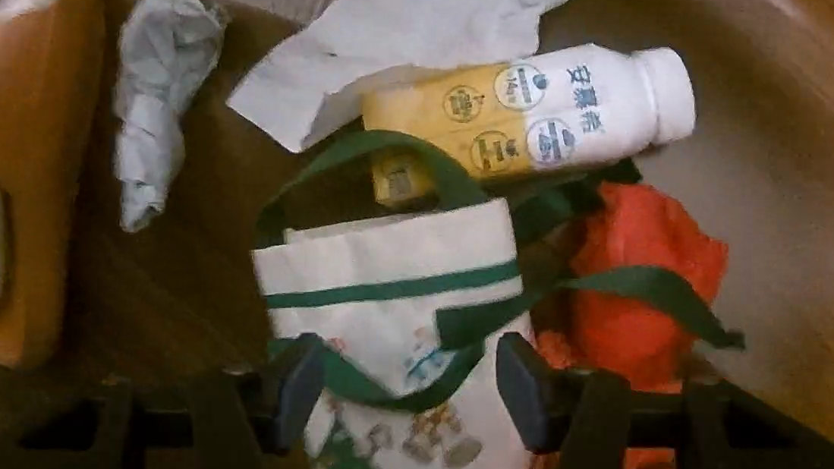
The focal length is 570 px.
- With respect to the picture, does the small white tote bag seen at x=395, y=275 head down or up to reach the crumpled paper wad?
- up
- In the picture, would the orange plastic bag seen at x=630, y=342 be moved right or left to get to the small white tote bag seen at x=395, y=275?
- left
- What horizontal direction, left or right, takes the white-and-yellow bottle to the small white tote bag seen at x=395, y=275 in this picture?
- left
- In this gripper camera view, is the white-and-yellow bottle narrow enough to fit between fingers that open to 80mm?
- yes
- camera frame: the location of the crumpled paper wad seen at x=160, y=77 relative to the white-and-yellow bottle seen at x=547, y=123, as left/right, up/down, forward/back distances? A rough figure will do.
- 188mm to the left, 39mm up, 68mm forward
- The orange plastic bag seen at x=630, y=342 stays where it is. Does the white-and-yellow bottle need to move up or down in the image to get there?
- down
